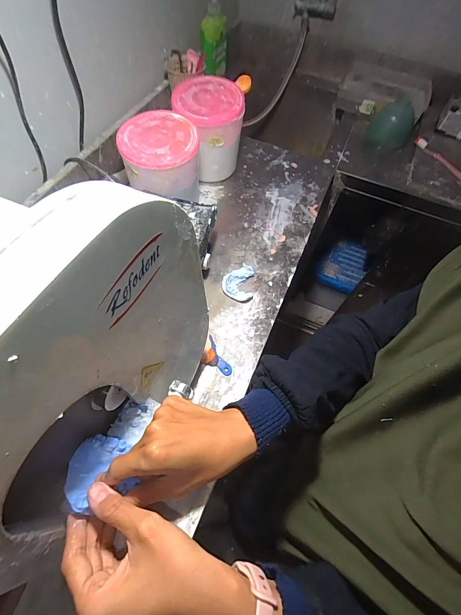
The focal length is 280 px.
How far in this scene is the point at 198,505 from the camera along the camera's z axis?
263mm

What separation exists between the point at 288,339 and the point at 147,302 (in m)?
1.300

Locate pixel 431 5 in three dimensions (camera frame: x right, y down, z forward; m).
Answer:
(0.580, -0.871, 0.820)

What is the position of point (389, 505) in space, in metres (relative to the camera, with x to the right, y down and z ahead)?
(0.126, 0.157, 0.226)

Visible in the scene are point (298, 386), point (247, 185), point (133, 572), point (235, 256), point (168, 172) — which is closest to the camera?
point (133, 572)

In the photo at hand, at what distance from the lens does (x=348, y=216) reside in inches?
39.34

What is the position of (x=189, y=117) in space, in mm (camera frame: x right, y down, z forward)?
(-84, -394, 591)

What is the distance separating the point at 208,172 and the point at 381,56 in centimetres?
74.5

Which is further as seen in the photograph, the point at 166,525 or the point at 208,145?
the point at 208,145

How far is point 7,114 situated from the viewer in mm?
468

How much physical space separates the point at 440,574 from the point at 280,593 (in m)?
0.120

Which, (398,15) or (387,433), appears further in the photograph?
(398,15)

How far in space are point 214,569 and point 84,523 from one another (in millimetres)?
110

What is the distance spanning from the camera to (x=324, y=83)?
101.5cm

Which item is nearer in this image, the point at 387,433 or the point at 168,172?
the point at 387,433

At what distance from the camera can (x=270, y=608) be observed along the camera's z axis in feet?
0.673

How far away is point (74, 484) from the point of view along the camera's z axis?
0.246 m

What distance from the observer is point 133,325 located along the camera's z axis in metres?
0.228

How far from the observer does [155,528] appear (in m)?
0.212

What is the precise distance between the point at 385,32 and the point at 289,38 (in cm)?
31.0

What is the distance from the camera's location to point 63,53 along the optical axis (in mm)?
509

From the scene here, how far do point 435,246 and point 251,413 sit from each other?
2.970 ft

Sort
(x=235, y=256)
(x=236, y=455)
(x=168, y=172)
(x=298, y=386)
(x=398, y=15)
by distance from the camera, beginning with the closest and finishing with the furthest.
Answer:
(x=236, y=455) < (x=298, y=386) < (x=168, y=172) < (x=235, y=256) < (x=398, y=15)
